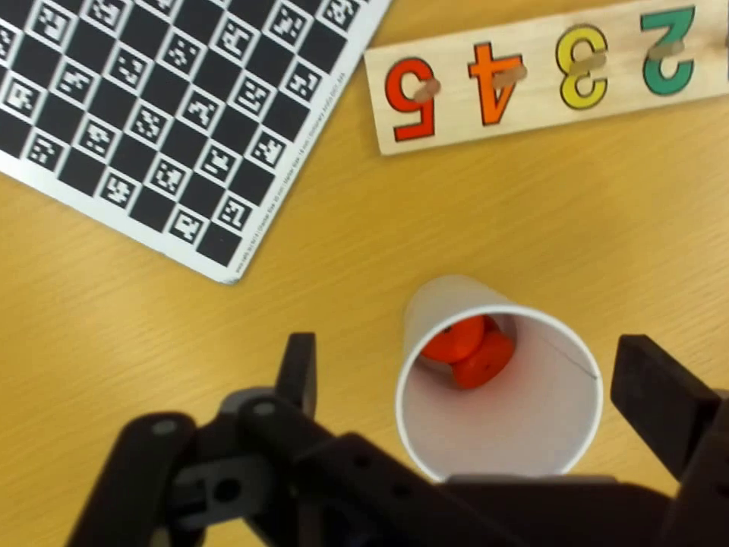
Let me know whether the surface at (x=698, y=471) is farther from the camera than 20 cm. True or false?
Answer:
false
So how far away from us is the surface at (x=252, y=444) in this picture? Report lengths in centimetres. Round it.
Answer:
around 11 cm
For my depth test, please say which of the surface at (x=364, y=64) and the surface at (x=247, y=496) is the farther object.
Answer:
the surface at (x=364, y=64)
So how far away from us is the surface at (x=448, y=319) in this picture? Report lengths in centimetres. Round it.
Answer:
around 22 cm
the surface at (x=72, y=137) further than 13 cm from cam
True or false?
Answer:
true
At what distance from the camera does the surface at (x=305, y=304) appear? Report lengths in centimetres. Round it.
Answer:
around 33 cm
